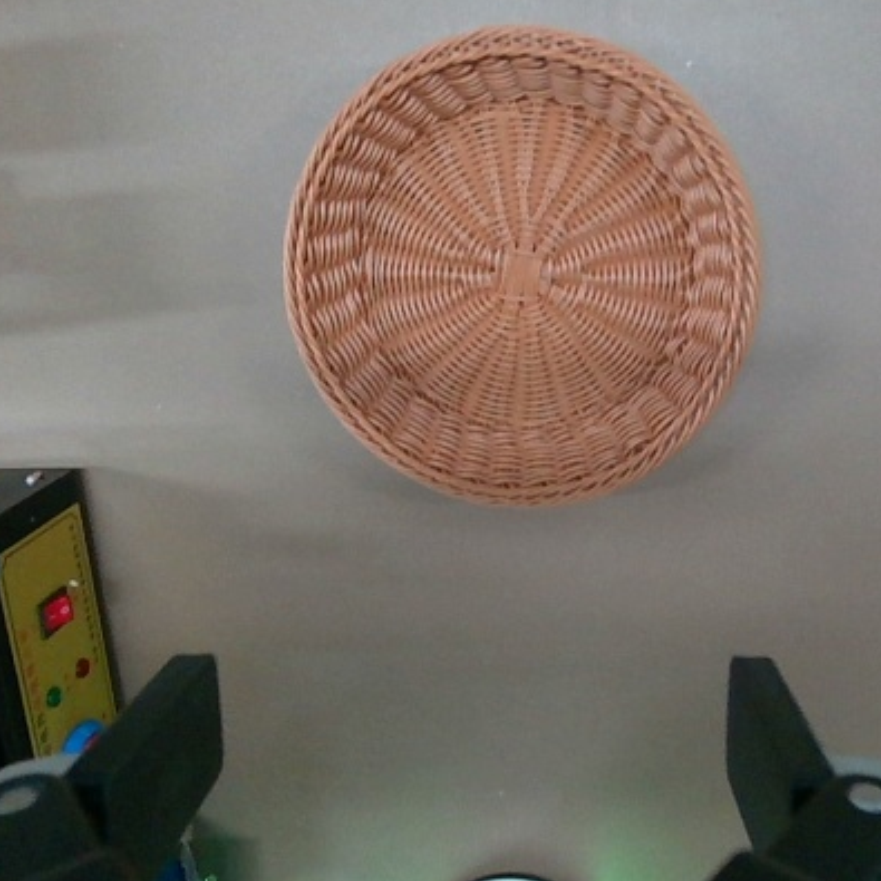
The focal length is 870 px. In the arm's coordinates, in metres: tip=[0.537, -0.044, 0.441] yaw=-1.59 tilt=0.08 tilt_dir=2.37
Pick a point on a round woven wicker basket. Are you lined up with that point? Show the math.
Round woven wicker basket: pixel (523, 237)
Spot straight below the gripper: (557, 330)
Gap right in the image: about -0.021 m
Gap up in the image: about 0.062 m
Image right, in the arm's axes = (cos(yaw), sin(yaw)) = (cos(-1.59), sin(-1.59)) = (-0.019, -1.000)
Image up, in the arm's axes = (-sin(yaw), cos(yaw)) = (1.000, -0.019)
Move = gap right * image right + gap up * image up = -0.021 * (-0.019, -1.000) + 0.062 * (1.000, -0.019) = (0.062, 0.020) m
Goal = tip + move = (0.537, -0.044) + (0.062, 0.020) = (0.599, -0.024) m
Length of the move = sqrt(0.062^2 + 0.020^2) = 0.065 m
Lined up (within 0.02 m)? 0.065 >= 0.02, so no
